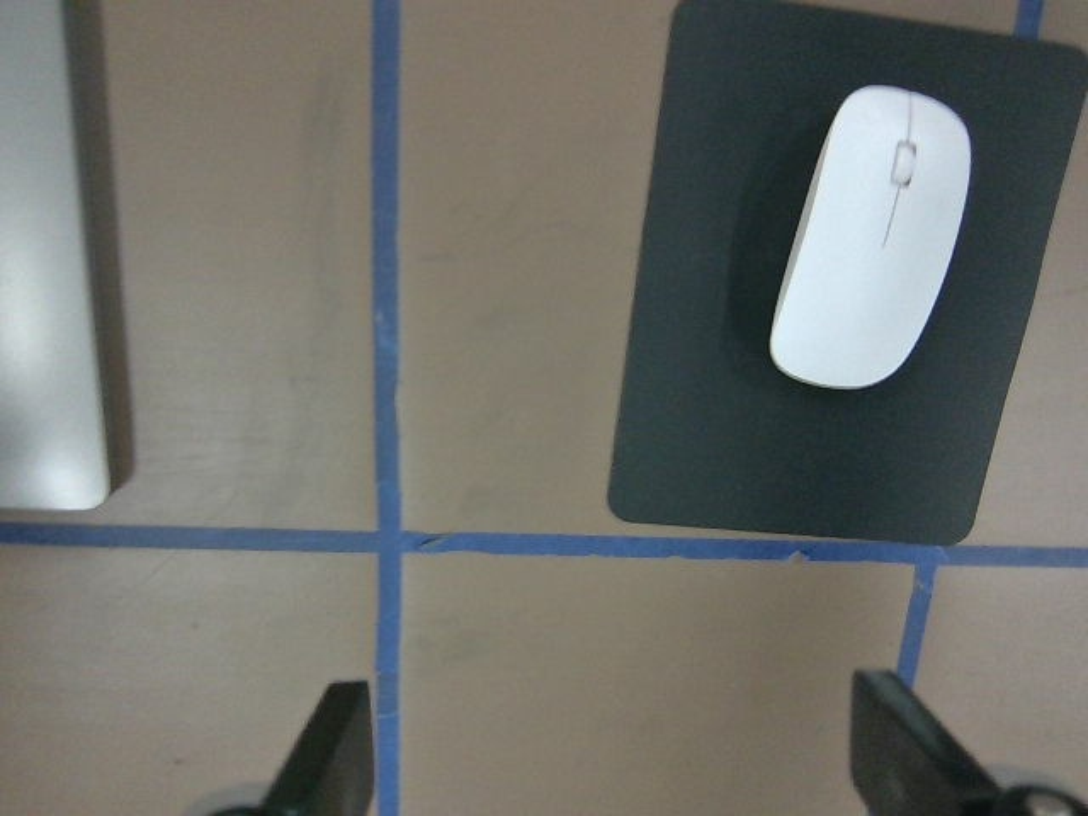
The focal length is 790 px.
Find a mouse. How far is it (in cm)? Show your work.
Pixel: (881, 216)
Endpoints: (832, 388), (918, 92)
Apparent size = √((918 - 832)² + (388 - 92)²) = 308 px
Real size ≈ 11.3 cm
Depth = focal length · real size / apparent size = 790 · 11.3 / 308 = 29.0 cm
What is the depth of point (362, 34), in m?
0.279
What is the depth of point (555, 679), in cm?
35.5
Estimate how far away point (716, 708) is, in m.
0.365
